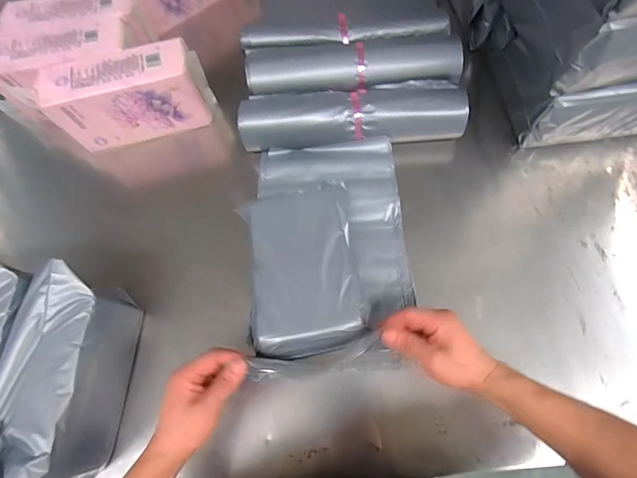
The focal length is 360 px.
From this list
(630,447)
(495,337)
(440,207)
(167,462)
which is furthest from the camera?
(440,207)

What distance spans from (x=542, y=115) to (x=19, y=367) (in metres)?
0.822

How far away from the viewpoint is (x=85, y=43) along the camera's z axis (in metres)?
0.681

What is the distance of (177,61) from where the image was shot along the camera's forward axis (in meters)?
0.647

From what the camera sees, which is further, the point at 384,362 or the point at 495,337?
the point at 495,337

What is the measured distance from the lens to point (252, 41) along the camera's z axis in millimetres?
742

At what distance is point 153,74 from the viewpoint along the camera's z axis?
638mm

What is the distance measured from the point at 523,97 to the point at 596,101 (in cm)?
11.5

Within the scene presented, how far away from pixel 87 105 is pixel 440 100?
0.611 metres

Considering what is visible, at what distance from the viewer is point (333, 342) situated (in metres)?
0.446

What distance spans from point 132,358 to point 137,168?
0.446 m

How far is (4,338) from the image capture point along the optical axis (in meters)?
0.465

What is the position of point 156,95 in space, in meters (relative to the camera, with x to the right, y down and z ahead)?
(-0.280, -0.251, 0.656)

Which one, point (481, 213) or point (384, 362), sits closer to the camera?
point (384, 362)

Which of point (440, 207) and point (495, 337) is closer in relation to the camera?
point (495, 337)

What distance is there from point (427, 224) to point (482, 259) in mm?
167

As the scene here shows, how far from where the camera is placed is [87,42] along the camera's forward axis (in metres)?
0.685

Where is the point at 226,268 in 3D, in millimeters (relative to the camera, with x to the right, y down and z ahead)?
(-176, 57, 723)

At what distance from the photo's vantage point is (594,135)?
25.30 inches

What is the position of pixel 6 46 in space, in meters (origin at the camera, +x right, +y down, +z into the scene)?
(-0.558, -0.346, 0.695)

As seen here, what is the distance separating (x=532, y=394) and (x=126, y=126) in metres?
0.772

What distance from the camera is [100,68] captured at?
65.7cm

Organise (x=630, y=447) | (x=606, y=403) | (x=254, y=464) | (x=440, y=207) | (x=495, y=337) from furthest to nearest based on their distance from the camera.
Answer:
(x=440, y=207), (x=495, y=337), (x=254, y=464), (x=606, y=403), (x=630, y=447)
